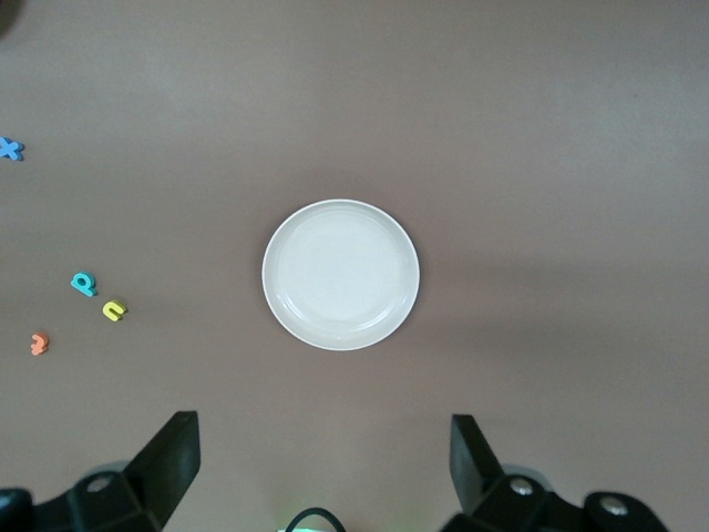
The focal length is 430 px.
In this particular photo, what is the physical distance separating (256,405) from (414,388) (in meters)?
0.229

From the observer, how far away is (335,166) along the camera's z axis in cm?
53.4

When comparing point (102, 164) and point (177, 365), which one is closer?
point (102, 164)

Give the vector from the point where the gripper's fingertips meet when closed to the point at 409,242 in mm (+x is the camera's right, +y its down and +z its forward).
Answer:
(75, -91, 367)

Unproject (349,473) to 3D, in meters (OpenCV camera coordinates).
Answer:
(-0.012, 0.310, 0.643)

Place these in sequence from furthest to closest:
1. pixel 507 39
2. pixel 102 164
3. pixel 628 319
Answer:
pixel 628 319, pixel 102 164, pixel 507 39

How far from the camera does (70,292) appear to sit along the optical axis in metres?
0.579

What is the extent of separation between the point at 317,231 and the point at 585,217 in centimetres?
34.3

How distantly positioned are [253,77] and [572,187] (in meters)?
0.415

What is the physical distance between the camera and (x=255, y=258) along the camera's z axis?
0.565 metres

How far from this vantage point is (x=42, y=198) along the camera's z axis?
548 mm

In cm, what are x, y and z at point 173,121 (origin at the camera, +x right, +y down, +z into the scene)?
(-22.6, -18.0, 52.3)

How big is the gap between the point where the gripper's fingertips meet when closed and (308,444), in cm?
51.4

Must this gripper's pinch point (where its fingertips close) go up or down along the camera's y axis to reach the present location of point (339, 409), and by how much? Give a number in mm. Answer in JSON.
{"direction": "down", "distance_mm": 144}

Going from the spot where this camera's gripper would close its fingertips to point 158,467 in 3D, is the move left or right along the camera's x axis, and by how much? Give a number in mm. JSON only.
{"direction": "left", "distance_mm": 44}

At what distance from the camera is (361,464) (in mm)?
638

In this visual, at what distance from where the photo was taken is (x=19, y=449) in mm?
642

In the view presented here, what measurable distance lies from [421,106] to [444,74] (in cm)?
4.5

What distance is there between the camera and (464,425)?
0.137m

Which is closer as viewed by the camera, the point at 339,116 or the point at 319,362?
the point at 339,116

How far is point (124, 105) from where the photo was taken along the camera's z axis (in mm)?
519

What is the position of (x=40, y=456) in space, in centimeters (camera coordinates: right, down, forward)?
(-48.1, 28.6, 64.4)

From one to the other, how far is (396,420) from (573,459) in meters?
0.270

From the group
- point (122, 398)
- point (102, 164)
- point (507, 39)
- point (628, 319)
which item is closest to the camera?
point (507, 39)

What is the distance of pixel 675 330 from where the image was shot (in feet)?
1.900

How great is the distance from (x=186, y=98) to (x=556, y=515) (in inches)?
21.82

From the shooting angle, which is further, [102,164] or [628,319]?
[628,319]
